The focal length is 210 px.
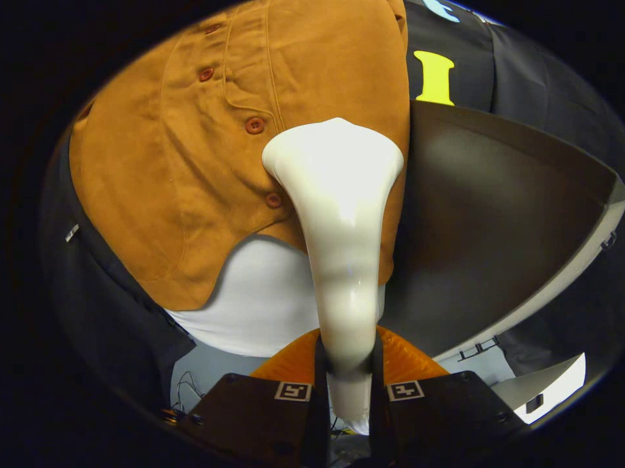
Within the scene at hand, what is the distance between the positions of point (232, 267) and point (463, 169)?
218mm

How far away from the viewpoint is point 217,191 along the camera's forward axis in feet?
0.556

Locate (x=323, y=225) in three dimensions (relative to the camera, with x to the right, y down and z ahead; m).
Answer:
(0.006, -0.005, 0.114)

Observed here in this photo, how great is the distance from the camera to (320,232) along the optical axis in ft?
0.376

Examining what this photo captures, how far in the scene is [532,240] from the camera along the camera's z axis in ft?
0.174

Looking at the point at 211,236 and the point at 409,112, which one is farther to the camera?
the point at 211,236

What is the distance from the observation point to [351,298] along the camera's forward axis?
0.106 m

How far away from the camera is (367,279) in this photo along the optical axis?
0.360ft

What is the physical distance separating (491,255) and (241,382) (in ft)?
0.462

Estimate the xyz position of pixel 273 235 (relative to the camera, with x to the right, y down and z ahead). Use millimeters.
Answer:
(-36, 1, 191)

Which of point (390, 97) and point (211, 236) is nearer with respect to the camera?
point (390, 97)

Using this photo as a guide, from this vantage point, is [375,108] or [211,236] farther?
[211,236]

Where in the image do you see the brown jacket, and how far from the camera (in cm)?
(190,162), 15.3 cm

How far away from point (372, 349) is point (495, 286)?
0.082m

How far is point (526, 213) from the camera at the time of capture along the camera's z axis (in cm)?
5.6

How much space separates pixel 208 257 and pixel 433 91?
0.766m

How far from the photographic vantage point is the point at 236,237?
0.191 meters

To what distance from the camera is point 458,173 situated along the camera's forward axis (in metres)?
0.101
